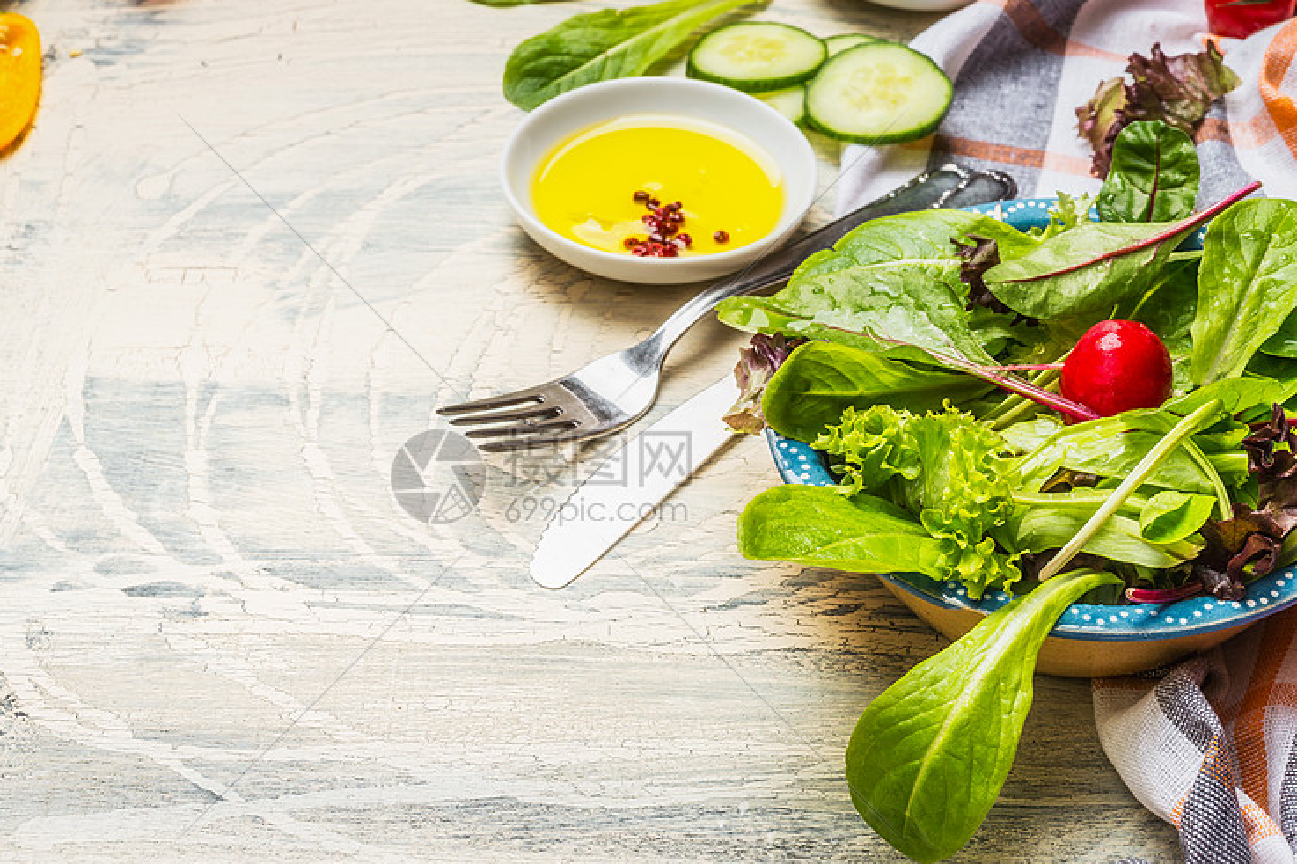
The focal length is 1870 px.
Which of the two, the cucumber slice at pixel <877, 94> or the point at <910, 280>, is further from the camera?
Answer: The cucumber slice at pixel <877, 94>.
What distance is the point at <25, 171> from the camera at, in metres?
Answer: About 0.648 metres.
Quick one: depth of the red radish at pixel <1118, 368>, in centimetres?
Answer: About 47.6 centimetres.
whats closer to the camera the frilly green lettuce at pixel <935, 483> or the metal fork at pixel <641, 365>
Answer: The frilly green lettuce.
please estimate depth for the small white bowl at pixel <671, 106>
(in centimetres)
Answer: About 64.2 centimetres.
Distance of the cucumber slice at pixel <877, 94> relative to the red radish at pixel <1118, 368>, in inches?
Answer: About 7.4 inches.
